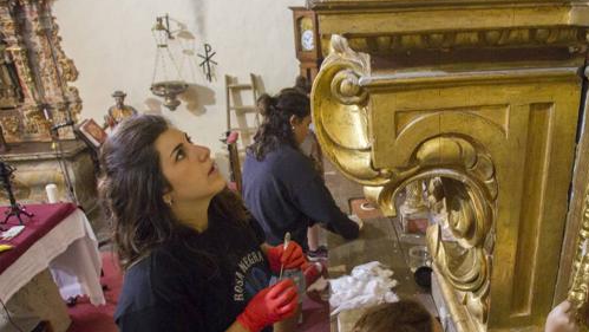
| the white cleaning cloth depth (from camera) | 2.4 m |
| nearer of the gilded baroque ornament at (x=424, y=163) and the red rubber glove at (x=269, y=306) | the gilded baroque ornament |
| the woman with long dark hair at (x=288, y=202) behind the spot at (x=476, y=178) (depth) | 1.5 m |
| the spot at (x=583, y=73) depth from viewpoint | 1.4 m |
